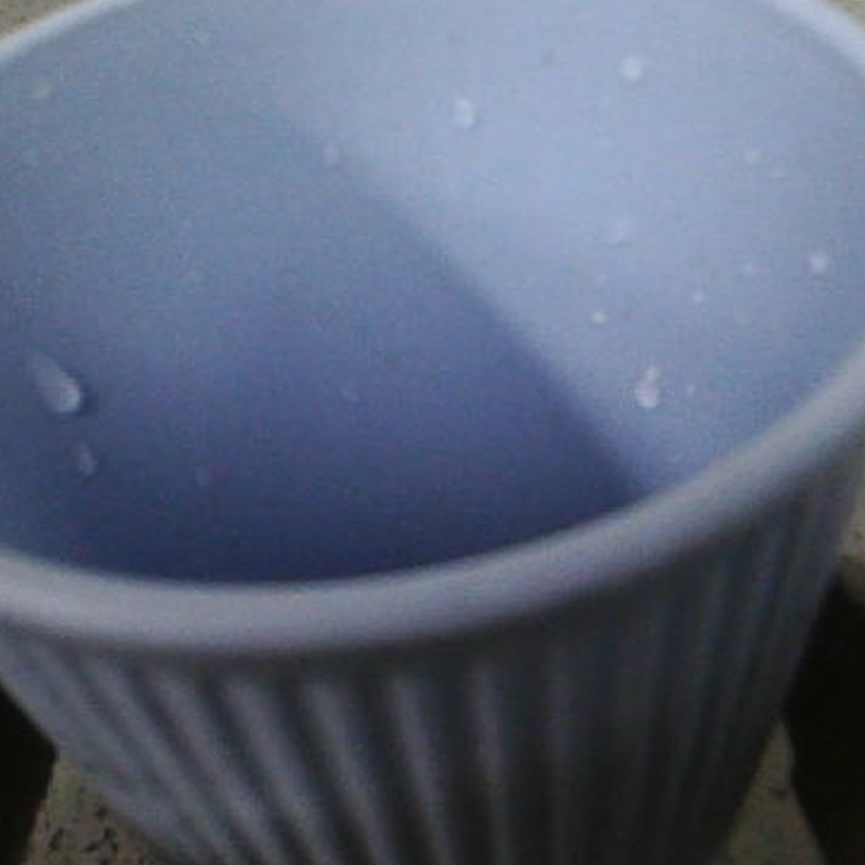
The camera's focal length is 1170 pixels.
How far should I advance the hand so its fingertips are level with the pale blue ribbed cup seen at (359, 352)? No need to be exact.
0.02 m
